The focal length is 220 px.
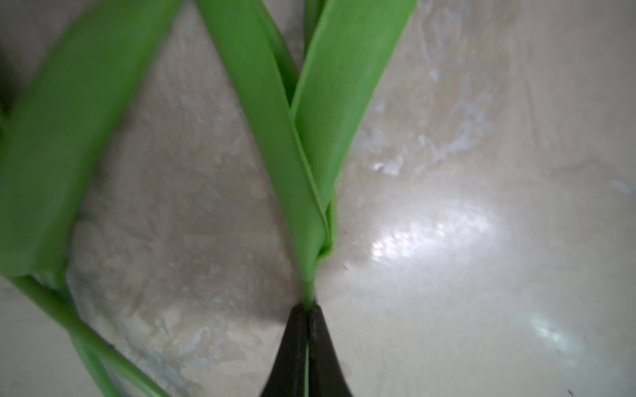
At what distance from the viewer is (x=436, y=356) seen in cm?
10.3

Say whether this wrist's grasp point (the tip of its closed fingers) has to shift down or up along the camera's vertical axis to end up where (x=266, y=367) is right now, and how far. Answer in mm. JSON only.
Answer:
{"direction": "down", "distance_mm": 30}

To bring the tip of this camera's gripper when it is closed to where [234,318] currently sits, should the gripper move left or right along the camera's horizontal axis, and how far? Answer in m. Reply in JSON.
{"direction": "left", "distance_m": 0.031}

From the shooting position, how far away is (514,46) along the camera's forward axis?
6.3cm

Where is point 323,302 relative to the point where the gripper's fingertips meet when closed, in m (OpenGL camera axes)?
(0.008, 0.007, -0.001)

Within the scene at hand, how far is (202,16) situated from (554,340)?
177mm

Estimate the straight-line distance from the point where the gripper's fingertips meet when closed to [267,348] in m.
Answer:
0.03

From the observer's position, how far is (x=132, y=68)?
0.216 feet

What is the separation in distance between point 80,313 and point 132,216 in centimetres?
6.0

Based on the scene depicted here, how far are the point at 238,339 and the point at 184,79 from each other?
103 millimetres

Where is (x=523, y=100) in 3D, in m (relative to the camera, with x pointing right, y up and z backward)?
(0.066, 0.026, -0.067)

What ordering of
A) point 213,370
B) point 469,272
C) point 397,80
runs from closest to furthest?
point 397,80 < point 469,272 < point 213,370

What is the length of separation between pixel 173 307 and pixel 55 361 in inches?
3.12

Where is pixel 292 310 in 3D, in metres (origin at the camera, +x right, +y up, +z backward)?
(-0.005, -0.046, -0.093)

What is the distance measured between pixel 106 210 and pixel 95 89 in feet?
0.14

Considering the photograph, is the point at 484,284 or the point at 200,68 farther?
the point at 484,284

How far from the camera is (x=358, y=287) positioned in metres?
0.09

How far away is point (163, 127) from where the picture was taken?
74 millimetres

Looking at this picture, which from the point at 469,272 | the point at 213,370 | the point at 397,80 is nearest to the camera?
the point at 397,80

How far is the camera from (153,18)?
0.202 ft

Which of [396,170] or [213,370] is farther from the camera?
[213,370]

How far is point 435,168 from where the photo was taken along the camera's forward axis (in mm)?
75

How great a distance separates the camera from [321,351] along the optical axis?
7.0 centimetres

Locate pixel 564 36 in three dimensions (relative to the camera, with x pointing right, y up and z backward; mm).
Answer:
(72, 40, -62)

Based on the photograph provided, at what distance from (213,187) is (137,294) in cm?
6.2

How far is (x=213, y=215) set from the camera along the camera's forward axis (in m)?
0.08

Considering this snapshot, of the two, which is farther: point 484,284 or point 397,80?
point 484,284
